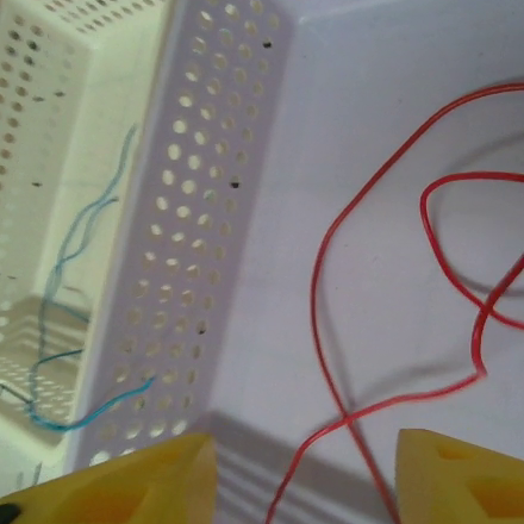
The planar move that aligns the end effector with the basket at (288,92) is 1 cm left and 5 cm up.
